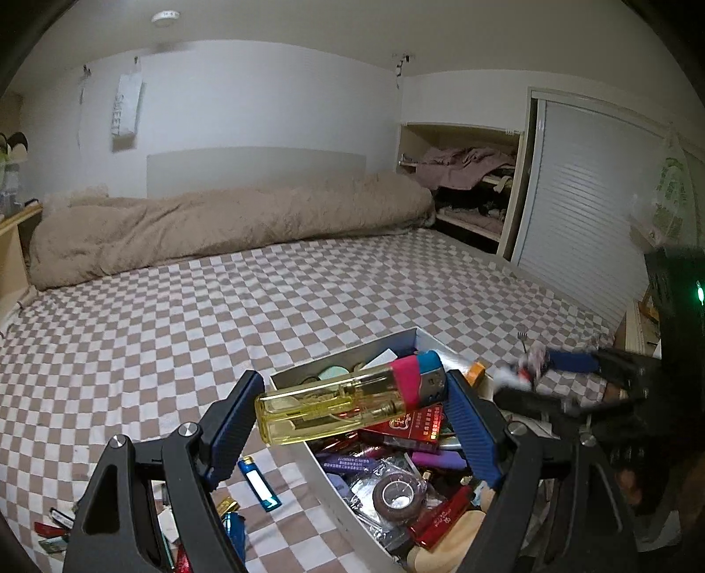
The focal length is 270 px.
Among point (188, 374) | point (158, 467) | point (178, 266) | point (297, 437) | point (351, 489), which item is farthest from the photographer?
point (178, 266)

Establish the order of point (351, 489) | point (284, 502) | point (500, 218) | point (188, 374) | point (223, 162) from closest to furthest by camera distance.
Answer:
point (351, 489), point (284, 502), point (188, 374), point (223, 162), point (500, 218)

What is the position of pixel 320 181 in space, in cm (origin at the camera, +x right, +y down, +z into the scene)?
(-14.2, -57.8, 120.2)

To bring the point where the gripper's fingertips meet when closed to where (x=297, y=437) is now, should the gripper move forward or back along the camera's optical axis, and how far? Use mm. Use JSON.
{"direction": "back", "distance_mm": 35}

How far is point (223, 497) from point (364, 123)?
165.0cm

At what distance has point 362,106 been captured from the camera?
1228 mm

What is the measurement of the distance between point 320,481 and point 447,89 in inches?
64.31

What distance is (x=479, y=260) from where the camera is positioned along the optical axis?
3.467 ft

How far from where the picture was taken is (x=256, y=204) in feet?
3.19

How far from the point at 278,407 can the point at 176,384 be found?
42.9 centimetres

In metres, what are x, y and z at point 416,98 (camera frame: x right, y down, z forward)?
(0.392, -1.194, 1.223)

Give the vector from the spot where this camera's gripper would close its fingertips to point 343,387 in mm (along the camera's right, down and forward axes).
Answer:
(-2, -2, -28)

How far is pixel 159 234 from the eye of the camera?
791 mm

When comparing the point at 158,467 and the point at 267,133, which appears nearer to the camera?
the point at 158,467

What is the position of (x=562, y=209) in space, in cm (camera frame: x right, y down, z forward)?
(87.6, -38.3, 80.8)

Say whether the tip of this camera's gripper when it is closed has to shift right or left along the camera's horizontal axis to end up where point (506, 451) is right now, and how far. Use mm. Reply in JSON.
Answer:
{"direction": "right", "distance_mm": 47}

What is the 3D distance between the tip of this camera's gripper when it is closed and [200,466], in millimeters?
85

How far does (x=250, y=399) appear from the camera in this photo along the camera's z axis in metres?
0.10

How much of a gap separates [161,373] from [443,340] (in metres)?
0.61

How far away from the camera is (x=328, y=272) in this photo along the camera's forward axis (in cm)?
86.8

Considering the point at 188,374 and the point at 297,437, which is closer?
the point at 297,437

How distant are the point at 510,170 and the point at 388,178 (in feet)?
2.13

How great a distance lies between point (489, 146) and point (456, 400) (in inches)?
60.45

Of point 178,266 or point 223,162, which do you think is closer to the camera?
point 178,266

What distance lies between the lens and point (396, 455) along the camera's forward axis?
0.25 m

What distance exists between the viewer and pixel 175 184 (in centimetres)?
94.2

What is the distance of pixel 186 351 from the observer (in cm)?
48.0
